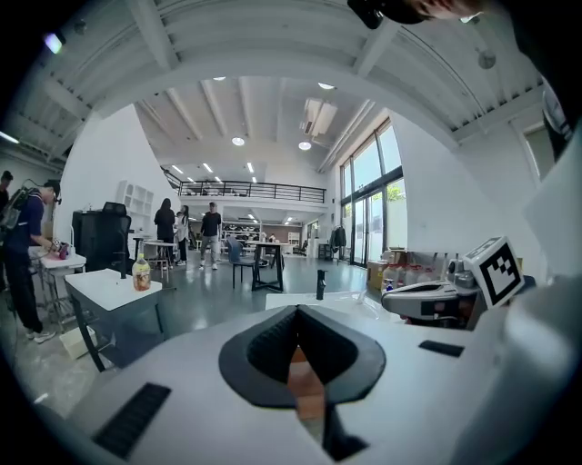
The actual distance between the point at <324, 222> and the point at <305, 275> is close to 4.20 m.
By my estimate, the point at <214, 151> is 6.12 m from the camera.
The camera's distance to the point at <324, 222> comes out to 6.78 m.
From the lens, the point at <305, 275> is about 3.11 m away.
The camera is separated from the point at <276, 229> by 7.31 m.
